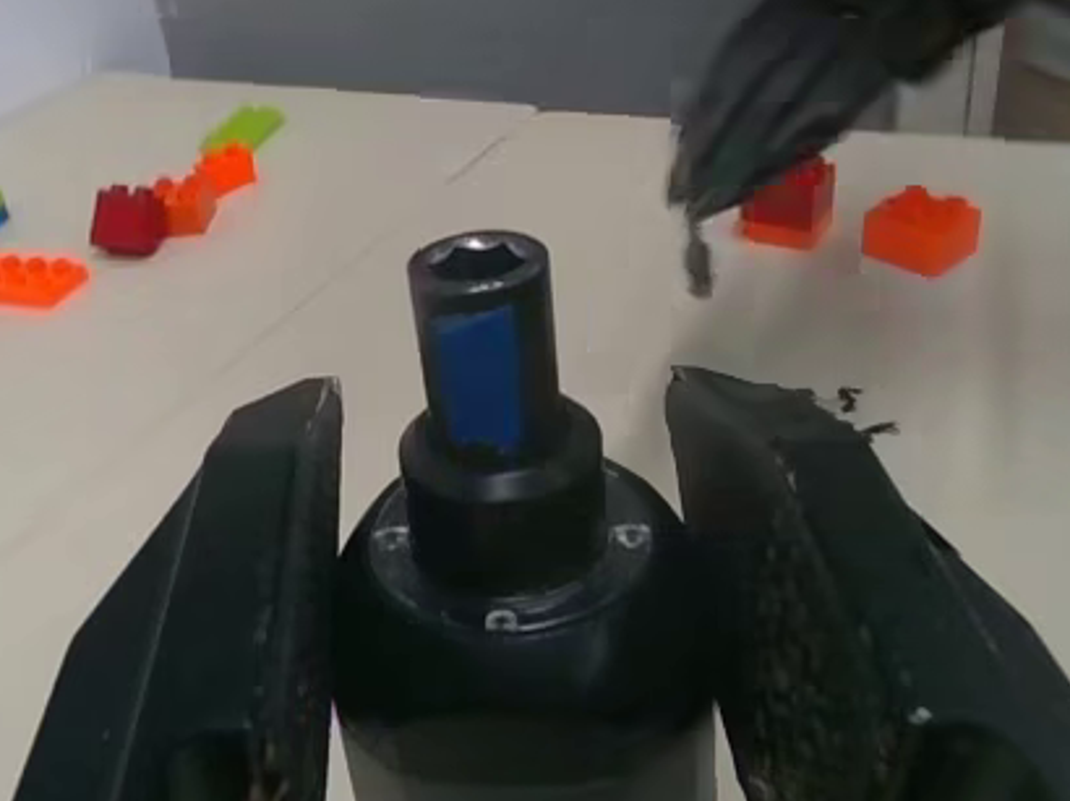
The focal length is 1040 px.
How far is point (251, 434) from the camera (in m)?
0.08
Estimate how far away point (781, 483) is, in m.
0.07
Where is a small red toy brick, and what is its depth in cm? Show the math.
Location: (922, 233)
Edge pixels: (868, 216), (974, 245)
Size in the image = sqrt((974 - 868)^2 + (245 - 216)^2) = 110 px
True size: about 4.0 cm
Depth = focal length * true size / size in the image = 1040 * 4.0 / 110 = 37.8 cm
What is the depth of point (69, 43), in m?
0.76
